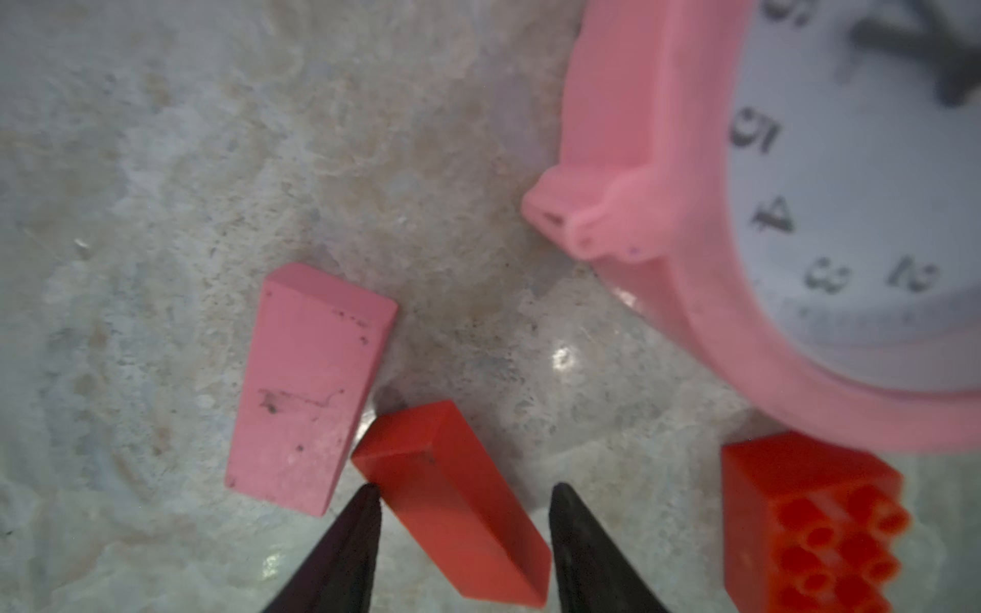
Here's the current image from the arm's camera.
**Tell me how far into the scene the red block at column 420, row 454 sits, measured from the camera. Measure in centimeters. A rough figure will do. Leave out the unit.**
8

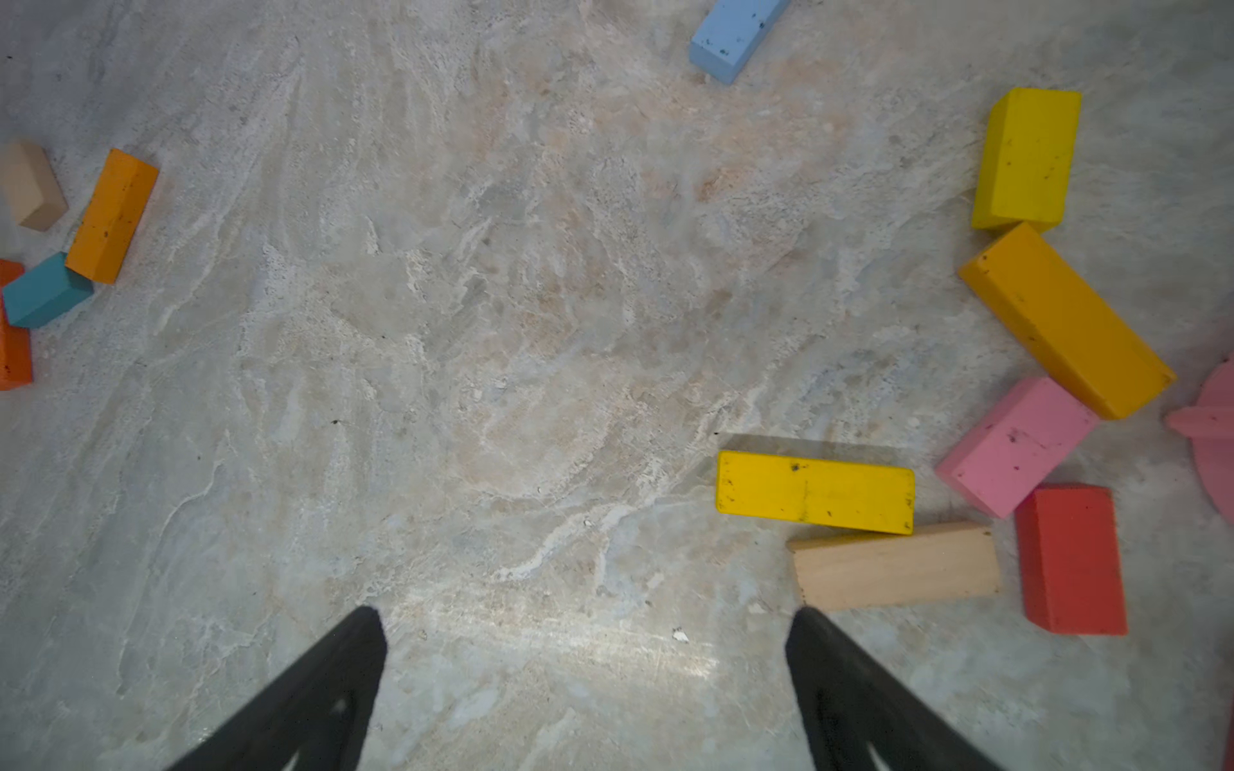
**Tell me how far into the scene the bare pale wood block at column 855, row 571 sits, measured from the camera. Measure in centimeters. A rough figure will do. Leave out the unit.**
21

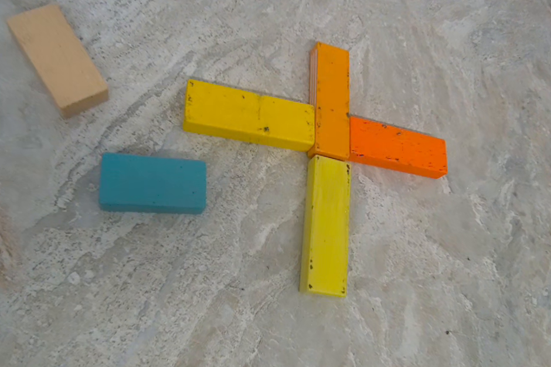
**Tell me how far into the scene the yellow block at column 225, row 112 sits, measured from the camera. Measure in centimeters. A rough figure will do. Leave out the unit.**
26

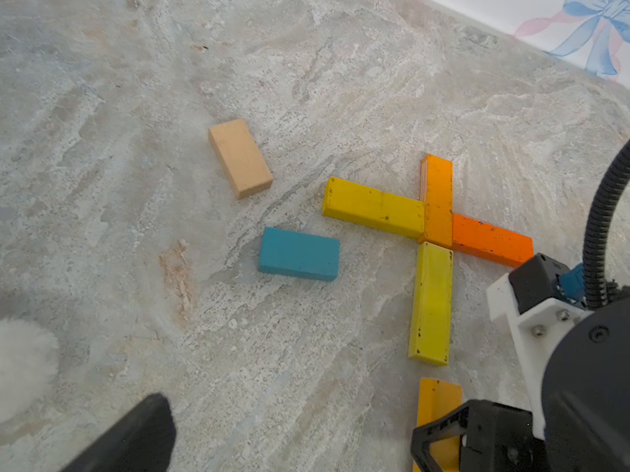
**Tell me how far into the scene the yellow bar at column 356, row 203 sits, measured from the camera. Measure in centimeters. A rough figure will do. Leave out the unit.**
33

